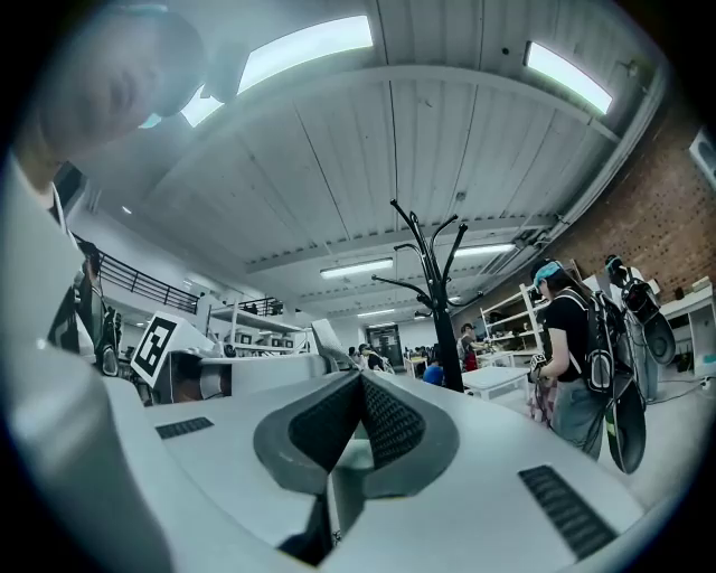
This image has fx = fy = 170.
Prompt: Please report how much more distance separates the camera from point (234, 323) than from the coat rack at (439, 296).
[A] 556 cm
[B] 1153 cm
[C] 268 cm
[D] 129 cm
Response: D

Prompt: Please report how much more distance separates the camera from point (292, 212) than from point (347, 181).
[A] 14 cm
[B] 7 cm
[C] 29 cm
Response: C

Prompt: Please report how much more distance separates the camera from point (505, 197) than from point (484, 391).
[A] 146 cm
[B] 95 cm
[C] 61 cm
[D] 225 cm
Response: C

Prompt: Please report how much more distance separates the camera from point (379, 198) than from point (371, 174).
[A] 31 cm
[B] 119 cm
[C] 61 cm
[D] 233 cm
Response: A

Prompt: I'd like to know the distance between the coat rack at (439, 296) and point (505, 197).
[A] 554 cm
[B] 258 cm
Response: B

